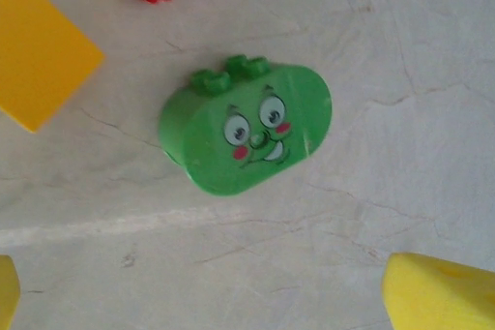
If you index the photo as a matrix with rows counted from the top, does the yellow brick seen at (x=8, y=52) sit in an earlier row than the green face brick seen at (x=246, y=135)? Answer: yes
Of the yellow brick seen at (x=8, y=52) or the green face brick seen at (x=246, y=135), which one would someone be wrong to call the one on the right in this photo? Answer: the yellow brick
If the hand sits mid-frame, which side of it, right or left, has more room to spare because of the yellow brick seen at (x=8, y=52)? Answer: right
